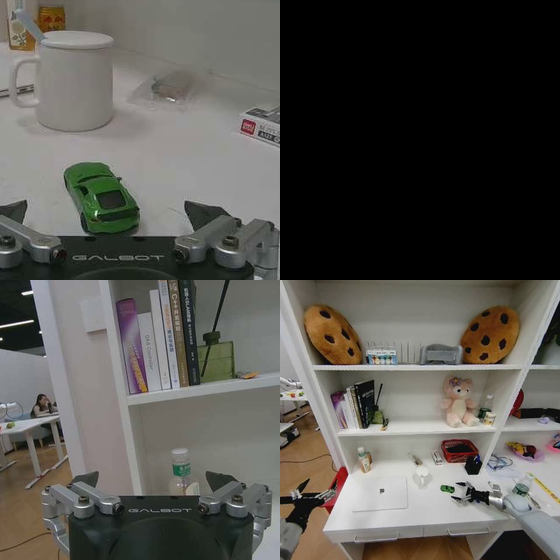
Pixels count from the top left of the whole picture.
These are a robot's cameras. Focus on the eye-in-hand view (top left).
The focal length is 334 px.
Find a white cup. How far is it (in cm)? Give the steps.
Position in the image: (73, 81)
Opposite edges: (35, 81), (112, 81)
Size in pixels = 112 − 35 = 77 px
True size ≈ 8.5 cm
Depth = focal length × true size ÷ size in pixels = 334 × 8.5 ÷ 77 = 36.9 cm
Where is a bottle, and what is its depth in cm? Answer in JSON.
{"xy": [20, 0], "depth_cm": 69.6}
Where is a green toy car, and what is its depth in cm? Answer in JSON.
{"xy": [102, 197], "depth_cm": 22.7}
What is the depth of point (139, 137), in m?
0.362
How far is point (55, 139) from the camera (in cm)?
35.4
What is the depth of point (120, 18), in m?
0.769
